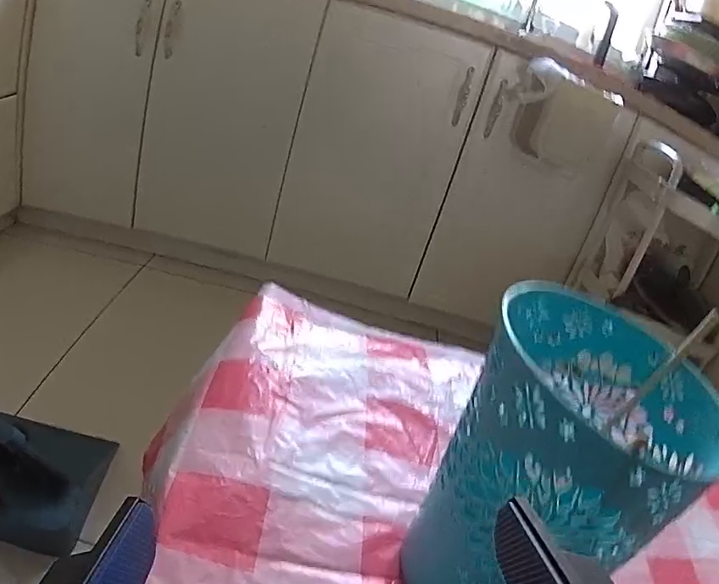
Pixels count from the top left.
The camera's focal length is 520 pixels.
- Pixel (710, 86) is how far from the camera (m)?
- 1.254 m
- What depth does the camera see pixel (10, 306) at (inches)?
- 39.0 in
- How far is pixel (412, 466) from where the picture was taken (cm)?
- 33.7 cm
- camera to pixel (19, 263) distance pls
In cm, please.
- 114.1 cm
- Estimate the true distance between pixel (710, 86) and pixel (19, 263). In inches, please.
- 79.9 in
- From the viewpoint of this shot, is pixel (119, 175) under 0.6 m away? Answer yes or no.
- no
